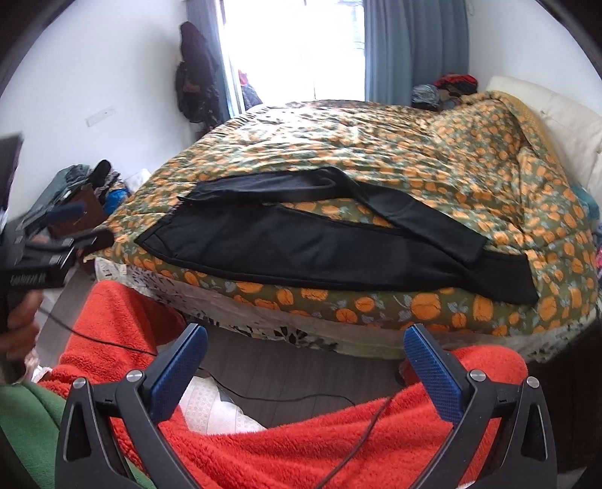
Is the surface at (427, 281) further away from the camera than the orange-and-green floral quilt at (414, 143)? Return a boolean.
false
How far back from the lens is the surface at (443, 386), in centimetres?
7.1 cm
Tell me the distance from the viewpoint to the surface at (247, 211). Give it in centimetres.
53.7 cm
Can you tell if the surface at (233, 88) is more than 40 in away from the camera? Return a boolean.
true
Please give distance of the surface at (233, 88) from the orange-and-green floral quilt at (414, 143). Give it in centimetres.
272.7 cm
